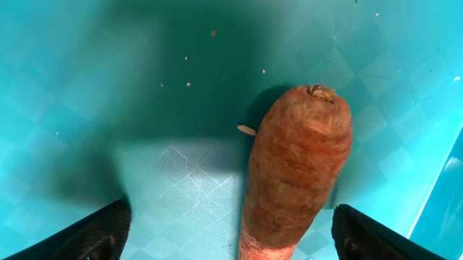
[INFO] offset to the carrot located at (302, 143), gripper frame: Right 1 inch, then up 2 inches, then back 1 inch.
